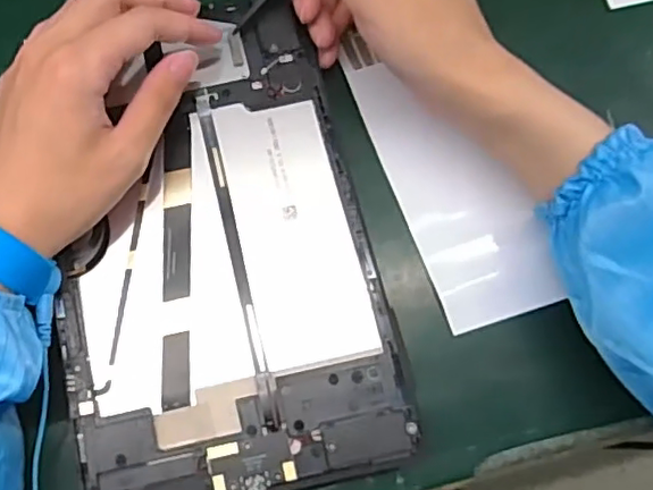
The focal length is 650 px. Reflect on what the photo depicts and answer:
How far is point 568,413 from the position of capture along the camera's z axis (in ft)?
1.085

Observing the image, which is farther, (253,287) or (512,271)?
(512,271)

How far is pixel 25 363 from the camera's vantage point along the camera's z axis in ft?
0.807

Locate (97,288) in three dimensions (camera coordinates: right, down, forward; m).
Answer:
(-0.109, 0.021, 0.300)

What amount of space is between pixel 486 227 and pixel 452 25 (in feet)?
0.338

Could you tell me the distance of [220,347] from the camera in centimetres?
29.7

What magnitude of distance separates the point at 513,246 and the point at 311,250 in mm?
102

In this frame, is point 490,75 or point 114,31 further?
point 490,75

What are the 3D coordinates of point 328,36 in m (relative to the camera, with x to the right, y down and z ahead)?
(0.000, -0.107, 0.336)

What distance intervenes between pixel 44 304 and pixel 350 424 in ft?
0.481

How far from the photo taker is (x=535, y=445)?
0.329 m

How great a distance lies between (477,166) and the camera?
0.358 meters

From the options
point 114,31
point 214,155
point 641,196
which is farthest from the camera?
point 214,155

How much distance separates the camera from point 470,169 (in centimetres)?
35.8

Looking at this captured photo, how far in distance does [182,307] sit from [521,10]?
25.7 centimetres

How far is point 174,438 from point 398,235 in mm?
148

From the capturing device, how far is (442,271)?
34.2cm

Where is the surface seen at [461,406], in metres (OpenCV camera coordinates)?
(0.063, 0.077, 0.330)

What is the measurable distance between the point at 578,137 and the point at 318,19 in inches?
5.31

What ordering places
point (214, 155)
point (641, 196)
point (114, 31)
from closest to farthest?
point (114, 31) → point (641, 196) → point (214, 155)

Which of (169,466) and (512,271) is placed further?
(512,271)

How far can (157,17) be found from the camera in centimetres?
27.5

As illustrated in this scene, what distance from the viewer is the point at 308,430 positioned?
0.954 feet
